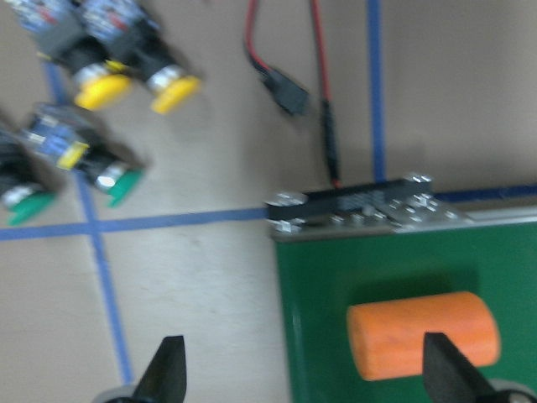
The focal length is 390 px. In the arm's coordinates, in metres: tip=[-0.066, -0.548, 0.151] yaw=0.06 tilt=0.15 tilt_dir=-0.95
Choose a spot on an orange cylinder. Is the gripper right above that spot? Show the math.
Orange cylinder: at (387, 331)
Going straight down, the gripper lands at: (278, 254)
Gap right in the image ≈ 0.065 m
Gap up in the image ≈ -0.043 m
Image right, in the arm's axes = (cos(yaw), sin(yaw)) = (cos(0.06), sin(0.06)) = (0.998, 0.060)
Image up, in the arm's axes = (-sin(yaw), cos(yaw)) = (-0.060, 0.998)
Move = gap right × image right + gap up × image up = 0.065 × (0.998, 0.060) + (-0.043) × (-0.060, 0.998) = (0.067, -0.039) m
New position = tip + move = (-0.066, -0.548) + (0.067, -0.039) = (0.001, -0.587) m
Length of the move = √(0.067² + (-0.039)²) = 0.078 m
Lined up (within 0.02 m)? 0.078 ≥ 0.02, so no
